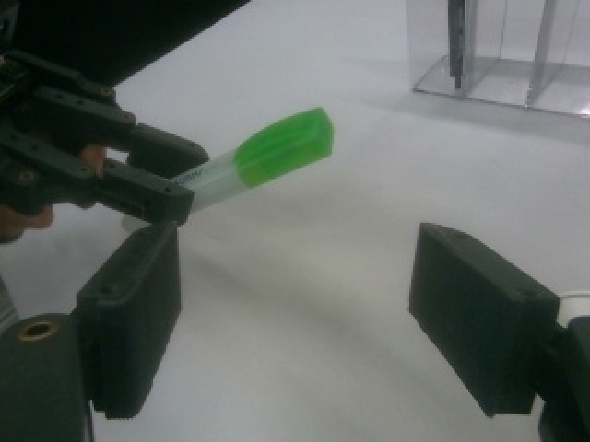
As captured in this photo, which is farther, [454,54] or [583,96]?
[454,54]

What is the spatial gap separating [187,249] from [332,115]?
0.159 metres

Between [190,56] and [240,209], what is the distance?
30.4 cm

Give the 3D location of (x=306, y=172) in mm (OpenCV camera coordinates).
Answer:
(8, -34, 281)

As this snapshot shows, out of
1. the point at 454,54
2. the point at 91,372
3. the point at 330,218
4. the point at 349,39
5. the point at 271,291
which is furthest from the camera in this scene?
the point at 349,39

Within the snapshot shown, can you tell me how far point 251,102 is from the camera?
36.7cm

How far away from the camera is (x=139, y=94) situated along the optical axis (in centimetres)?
44.2

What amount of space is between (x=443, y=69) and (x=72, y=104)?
24.0 centimetres

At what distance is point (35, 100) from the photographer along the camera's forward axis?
0.599 ft

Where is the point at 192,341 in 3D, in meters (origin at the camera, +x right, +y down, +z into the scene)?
(-0.054, 0.064, 0.207)

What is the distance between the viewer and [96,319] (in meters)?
0.062

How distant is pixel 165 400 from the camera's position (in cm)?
18.7

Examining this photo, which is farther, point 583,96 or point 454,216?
point 583,96

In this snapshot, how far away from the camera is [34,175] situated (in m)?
0.156

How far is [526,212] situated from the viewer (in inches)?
8.59

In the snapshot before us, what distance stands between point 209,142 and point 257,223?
116mm

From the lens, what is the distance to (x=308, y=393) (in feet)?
0.580

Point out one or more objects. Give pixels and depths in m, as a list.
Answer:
- organizer (533, 56): 0.247 m
